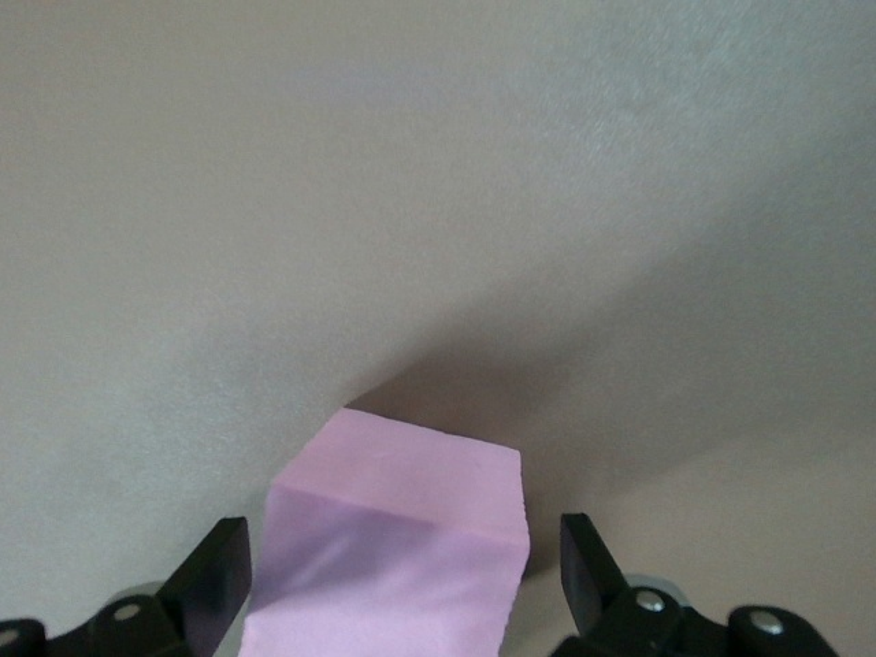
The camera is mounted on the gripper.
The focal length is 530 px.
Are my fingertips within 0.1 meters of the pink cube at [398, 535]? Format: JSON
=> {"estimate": true}
